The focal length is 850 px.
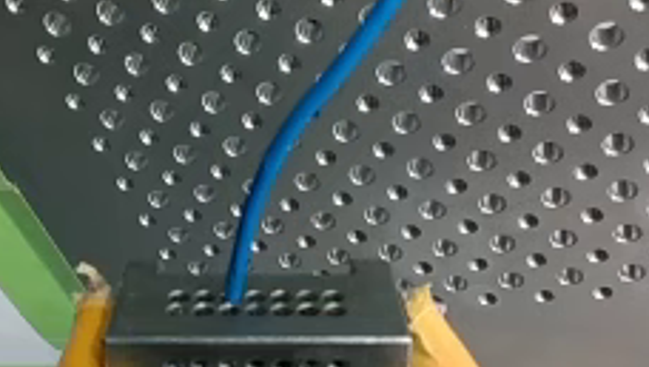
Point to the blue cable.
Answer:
(345, 75)

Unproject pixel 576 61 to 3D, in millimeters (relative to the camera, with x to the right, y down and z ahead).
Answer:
(72, -35, 256)

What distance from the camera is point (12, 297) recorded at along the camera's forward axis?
0.388 m

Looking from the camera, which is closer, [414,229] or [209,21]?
[209,21]

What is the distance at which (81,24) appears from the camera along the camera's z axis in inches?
10.66

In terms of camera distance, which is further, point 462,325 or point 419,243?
point 462,325

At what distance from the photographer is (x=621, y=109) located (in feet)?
0.871

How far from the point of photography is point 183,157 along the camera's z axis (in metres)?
0.309

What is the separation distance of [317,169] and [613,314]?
0.125 m

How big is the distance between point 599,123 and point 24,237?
9.04 inches

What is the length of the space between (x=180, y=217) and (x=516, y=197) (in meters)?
0.125

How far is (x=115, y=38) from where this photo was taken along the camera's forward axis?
0.895ft

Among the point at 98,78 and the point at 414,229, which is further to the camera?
the point at 414,229

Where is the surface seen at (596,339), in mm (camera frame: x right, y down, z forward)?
(104, 60, 342)

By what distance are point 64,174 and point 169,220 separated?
0.145ft

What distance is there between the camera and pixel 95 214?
1.106ft

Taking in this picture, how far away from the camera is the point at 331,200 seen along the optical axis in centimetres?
31.0

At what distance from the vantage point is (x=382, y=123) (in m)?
0.282
